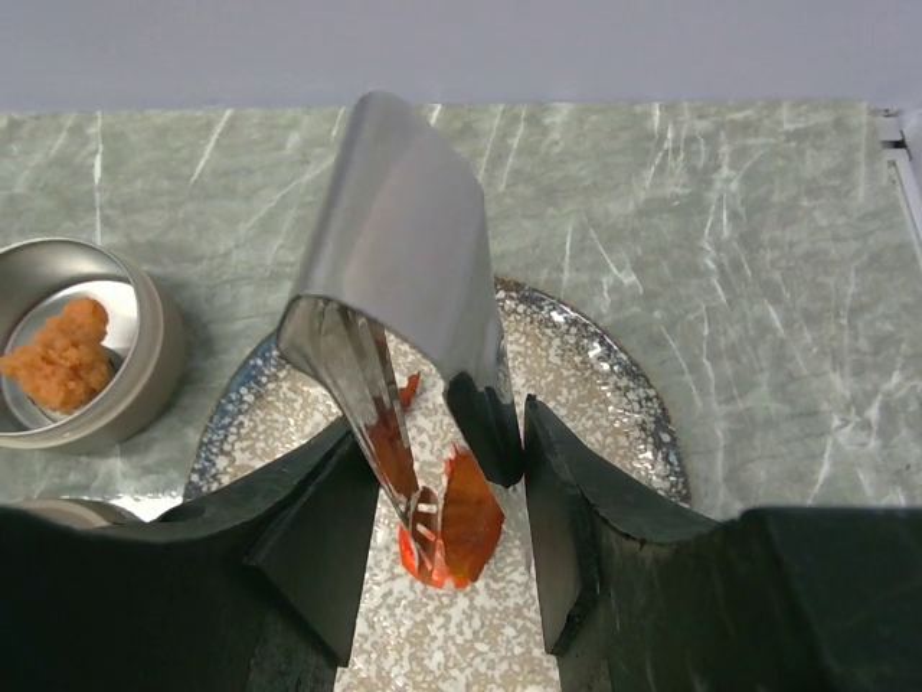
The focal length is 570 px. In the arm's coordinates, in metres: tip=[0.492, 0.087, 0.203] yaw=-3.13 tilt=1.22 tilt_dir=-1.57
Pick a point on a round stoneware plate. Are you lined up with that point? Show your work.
Round stoneware plate: pixel (424, 637)
Where the gripper would land, going straight down: (451, 413)
Gap right in the picture: about -0.018 m
Gap up in the picture: about -0.080 m
Picture right, in the arm's axes = (cos(yaw), sin(yaw)) = (cos(-3.13), sin(-3.13)) = (-1.000, -0.012)
Picture up, in the arm's axes = (-sin(yaw), cos(yaw)) = (0.012, -1.000)
Move = gap right * picture right + gap up * picture up = -0.018 * (-1.000, -0.012) + (-0.080) * (0.012, -1.000) = (0.017, 0.080) m
Goal = tip + move = (0.492, 0.087) + (0.017, 0.080) = (0.509, 0.167) m
Length of the move = sqrt(0.017^2 + 0.080^2) = 0.082 m
Lined up (within 0.02 m)? 0.082 >= 0.02, so no
